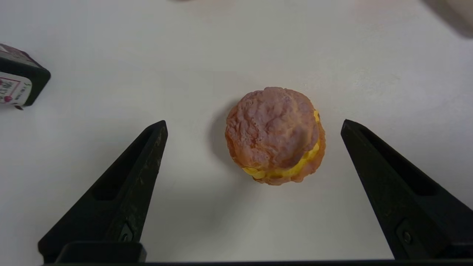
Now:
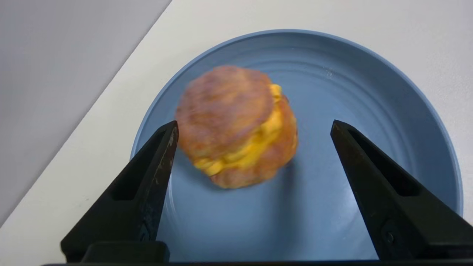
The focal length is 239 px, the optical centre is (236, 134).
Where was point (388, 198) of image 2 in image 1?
on the gripper
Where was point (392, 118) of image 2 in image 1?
out of view
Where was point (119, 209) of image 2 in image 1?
on the gripper
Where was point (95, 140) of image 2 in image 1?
out of view
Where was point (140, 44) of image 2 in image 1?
out of view
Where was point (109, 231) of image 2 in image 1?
on the gripper
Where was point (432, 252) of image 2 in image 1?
on the gripper
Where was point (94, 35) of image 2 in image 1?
out of view
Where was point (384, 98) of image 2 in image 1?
out of view
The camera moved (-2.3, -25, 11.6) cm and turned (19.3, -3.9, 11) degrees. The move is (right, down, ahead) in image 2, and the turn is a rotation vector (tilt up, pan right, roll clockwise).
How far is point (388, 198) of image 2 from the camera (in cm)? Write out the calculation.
Same point in image 1: it moves with the camera, so can't triangulate
Depth ≈ 8.0 cm
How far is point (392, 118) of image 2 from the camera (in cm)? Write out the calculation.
Same point in image 1: out of view, so can't triangulate
Depth ≈ 15.6 cm
